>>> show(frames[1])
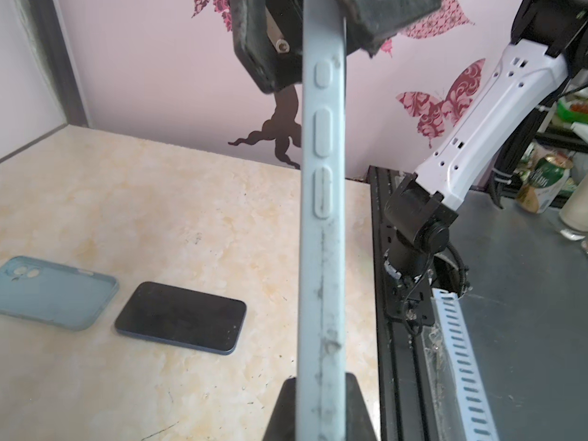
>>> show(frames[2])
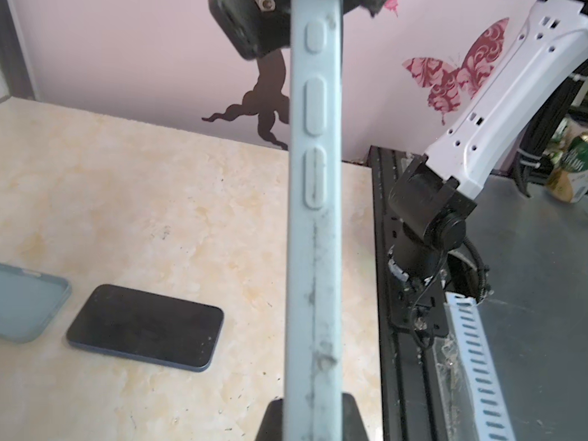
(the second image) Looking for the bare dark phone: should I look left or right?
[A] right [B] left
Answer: [B] left
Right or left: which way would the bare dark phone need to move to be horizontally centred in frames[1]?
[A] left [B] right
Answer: [B] right
